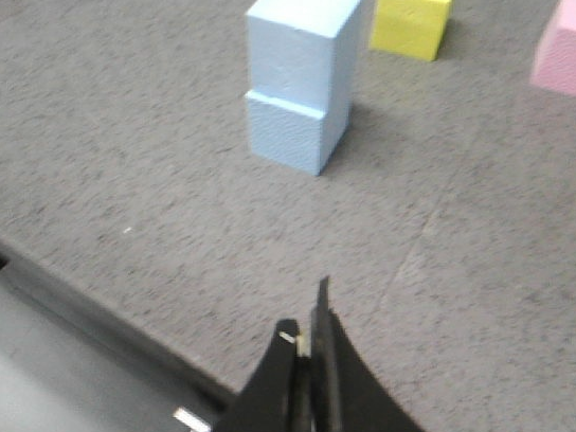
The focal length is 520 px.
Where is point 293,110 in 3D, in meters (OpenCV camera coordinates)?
(0.004, -0.073, 0.361)

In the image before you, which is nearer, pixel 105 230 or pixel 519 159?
pixel 105 230

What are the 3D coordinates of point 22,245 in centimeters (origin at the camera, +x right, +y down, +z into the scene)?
(-18.2, 2.0, 36.5)

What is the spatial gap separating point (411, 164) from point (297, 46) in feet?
0.46

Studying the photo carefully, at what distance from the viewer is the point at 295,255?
359 mm

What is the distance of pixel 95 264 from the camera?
355 mm

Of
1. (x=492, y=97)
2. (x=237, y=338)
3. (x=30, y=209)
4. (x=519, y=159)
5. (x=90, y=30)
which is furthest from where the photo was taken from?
(x=90, y=30)

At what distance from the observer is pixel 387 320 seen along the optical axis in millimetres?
329

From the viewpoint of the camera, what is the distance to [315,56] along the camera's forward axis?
327mm

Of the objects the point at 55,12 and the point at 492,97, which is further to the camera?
the point at 55,12

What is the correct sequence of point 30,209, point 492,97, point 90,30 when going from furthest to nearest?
point 90,30, point 492,97, point 30,209

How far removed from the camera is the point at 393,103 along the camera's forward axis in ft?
1.49

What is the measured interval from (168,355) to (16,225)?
0.492 ft

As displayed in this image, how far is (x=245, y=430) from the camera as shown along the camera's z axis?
73 mm

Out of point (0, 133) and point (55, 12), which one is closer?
point (0, 133)

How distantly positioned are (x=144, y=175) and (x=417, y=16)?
272 mm

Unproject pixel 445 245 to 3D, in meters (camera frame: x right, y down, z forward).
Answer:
(0.110, 0.020, 0.364)

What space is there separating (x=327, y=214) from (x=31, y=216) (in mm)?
212

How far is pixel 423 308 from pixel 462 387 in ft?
0.17

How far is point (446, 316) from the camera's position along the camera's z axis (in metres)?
0.33

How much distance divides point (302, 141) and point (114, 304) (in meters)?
0.17

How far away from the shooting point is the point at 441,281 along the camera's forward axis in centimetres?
34.6

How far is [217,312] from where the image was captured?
0.33m
